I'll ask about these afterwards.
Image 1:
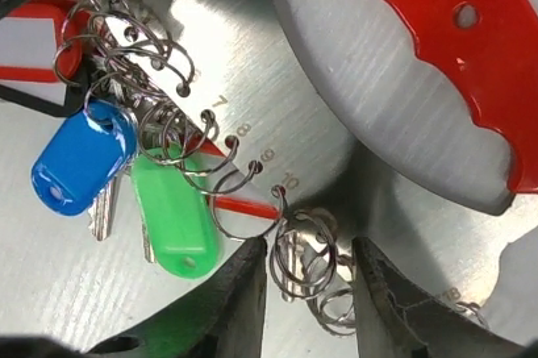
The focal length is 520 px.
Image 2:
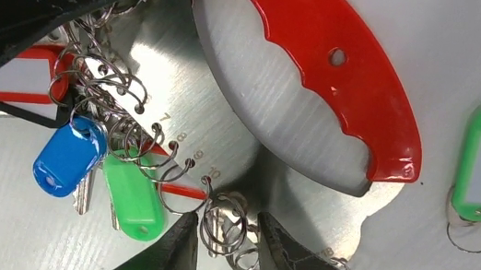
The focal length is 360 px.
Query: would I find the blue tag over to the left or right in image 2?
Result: left
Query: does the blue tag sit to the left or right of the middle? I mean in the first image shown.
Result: left
